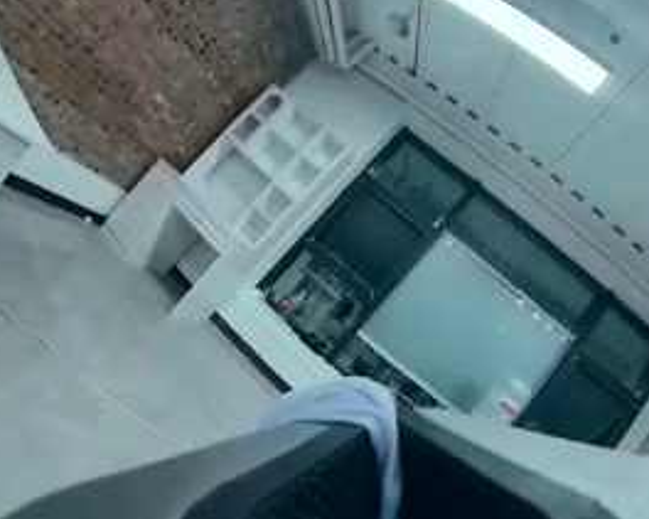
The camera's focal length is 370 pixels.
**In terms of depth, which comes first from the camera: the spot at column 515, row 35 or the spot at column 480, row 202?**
The spot at column 515, row 35.

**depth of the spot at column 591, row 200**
2.60 m.

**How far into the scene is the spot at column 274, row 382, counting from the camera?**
2.98 m.

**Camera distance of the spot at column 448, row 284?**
3.24 m.

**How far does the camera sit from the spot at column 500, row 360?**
3.04 m.

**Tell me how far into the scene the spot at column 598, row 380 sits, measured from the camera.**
2.82 m.

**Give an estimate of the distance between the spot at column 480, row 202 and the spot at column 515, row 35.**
2.01 m.

